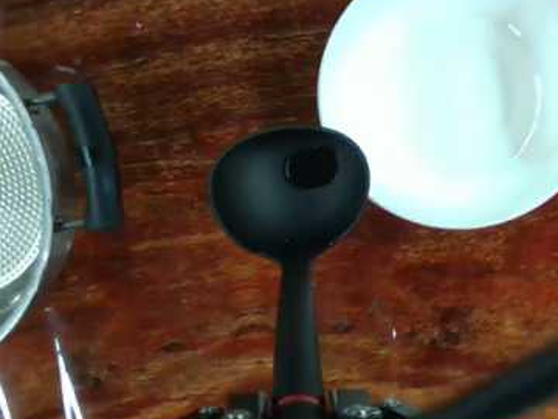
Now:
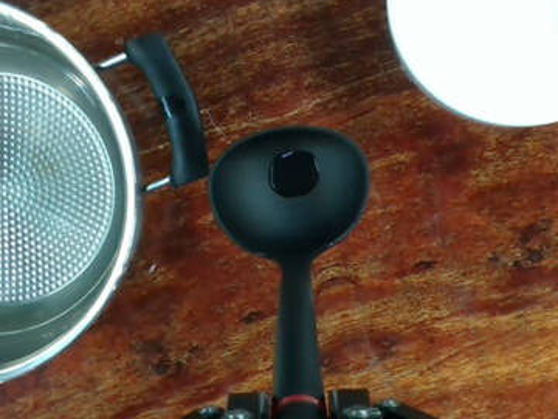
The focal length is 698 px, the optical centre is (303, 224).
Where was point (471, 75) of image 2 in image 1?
[410, 155]
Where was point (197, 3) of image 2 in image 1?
[156, 35]
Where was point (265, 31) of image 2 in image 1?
[218, 74]
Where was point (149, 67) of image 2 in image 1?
[75, 113]
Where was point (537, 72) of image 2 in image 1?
[479, 160]
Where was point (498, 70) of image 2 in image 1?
[441, 152]
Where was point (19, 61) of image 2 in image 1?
out of view
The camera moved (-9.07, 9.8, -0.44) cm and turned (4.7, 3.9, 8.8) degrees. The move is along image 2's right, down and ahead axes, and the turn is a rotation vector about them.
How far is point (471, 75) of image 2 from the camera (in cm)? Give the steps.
In image 1: (410, 155)
Lens distortion: small
Corrected for the turn = (410, 155) rotated by (-4.7, -3.9, -8.8) degrees = (354, 201)
Disparity in y = 201 − 75 = 126 px
Pixels from centre = 201 − 224 = -23 px
Depth = (focal length × move down − pixels from centre × move ahead) ÷ disparity = (698 × 9.8 − (-23) × (-0.44)) ÷ 126 = (6840.4 − 10.12) ÷ 126 = 6830.28 ÷ 126 = 54.2 cm
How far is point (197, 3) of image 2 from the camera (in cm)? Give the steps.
In image 1: (156, 35)
Lens distortion: small
Corrected for the turn = (156, 35) rotated by (-4.7, -3.9, -8.8) degrees = (86, 120)
Disparity in y = 120 − 3 = 117 px
Pixels from centre = 120 − 224 = -104 px
Depth = (focal length × move down − pixels from centre × move ahead) ÷ disparity = (698 × 9.8 − (-104) × (-0.44)) ÷ 117 = (6840.4 − 45.76) ÷ 117 = 6794.64 ÷ 117 = 58.1 cm
